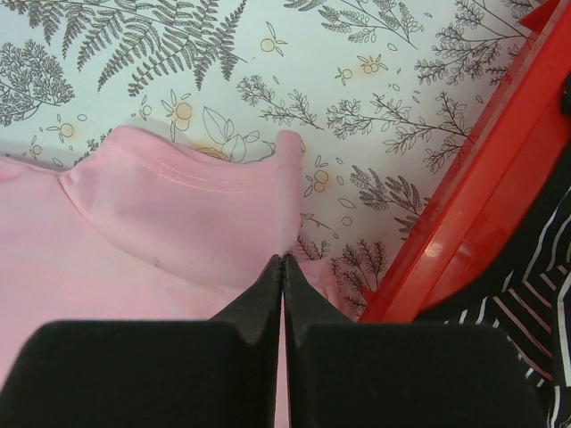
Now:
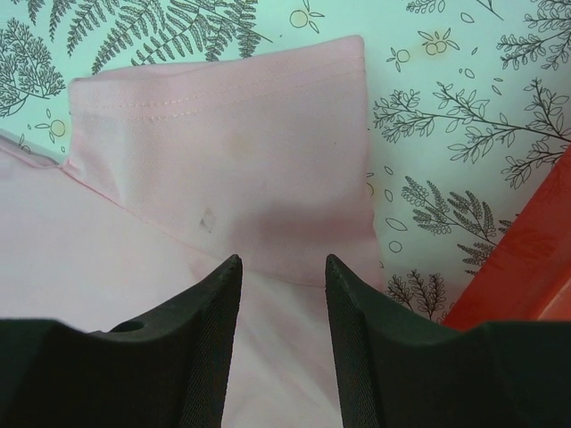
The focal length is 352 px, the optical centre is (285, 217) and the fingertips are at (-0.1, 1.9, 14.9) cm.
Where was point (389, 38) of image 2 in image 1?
[336, 60]
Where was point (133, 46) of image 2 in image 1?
[134, 64]
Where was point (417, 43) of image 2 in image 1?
[357, 64]
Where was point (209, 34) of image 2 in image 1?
[197, 55]
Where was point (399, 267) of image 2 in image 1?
[350, 238]
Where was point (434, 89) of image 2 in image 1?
[371, 99]
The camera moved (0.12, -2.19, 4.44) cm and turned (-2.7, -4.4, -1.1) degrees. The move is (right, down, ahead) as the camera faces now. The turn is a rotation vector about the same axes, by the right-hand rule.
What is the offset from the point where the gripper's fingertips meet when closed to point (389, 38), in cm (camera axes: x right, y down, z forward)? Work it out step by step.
Same point in image 1: (336, 60)
Lens distortion: small
Without the rotation = (336, 60) rotated by (2.7, 4.4, 1.1) degrees = (369, 38)
Parallax in x = 369 - 389 = -20 px
Pixels from centre = 369 - 285 = 84 px
Depth = (focal length × move right - pixels from centre × move ahead) / parallax = (352 × 0.12 - 84 × 4.44) / (-20) = (42.24 - 372.96) / (-20) = -330.72 / (-20) = 16.5 cm
Right of the camera ≈ 4.9 cm
Down from the camera ≈ -8.5 cm
Offset = (right, down, depth) - fingertips = (4.9, -8.5, 16.5) - (-0.1, 1.9, 14.9) = (5.0, -10.4, 1.6) cm
Between the fingers? no
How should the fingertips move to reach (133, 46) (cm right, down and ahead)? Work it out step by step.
Same point in image 1: (134, 64)
Lens distortion: small
Without the rotation = (134, 64) rotated by (2.7, 4.4, 1.1) degrees = (165, 46)
Parallax in x = 165 - 133 = 32 px
Pixels from centre = 165 - 285 = -120 px
Depth = (focal length × move right - pixels from centre × move ahead) / parallax = (352 × 0.12 - (-120) × 4.44) / 32 = (42.24 - (-532.8)) / 32 = 575.04 / 32 = 18.0 cm
Right of the camera ≈ -7.9 cm
Down from the camera ≈ -8.9 cm
Offset = (right, down, depth) - fingertips = (-7.9, -8.9, 18.0) - (-0.1, 1.9, 14.9) = (-7.8, -10.8, 3.1) cm
Between the fingers? no
